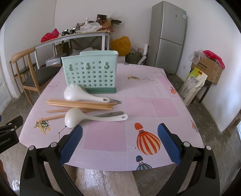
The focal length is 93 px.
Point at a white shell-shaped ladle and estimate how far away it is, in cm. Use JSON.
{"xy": [78, 94], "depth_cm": 27.5}
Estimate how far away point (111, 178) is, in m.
0.136
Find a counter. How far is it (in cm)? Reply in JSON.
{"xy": [162, 105], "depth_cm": 29.9}
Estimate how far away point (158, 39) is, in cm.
140.1
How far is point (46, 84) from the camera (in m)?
0.550
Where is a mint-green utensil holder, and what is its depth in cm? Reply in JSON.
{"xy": [90, 74], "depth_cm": 27.7}
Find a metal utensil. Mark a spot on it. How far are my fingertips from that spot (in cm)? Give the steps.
Where the fingertips would meet: pixel (120, 125), depth: about 12.9 cm
Metal utensil: pixel (111, 114), depth: about 25.4 cm
Ahead = object depth - fingertip depth = 25.4 - 12.9 = 12.5 cm
Right of the fingertips: about -2.3 cm
Down from the fingertips: about 0.4 cm
Total distance = sqrt(ahead^2 + right^2 + down^2) = sqrt(12.5^2 + (-2.3)^2 + 0.4^2) = 12.7 cm
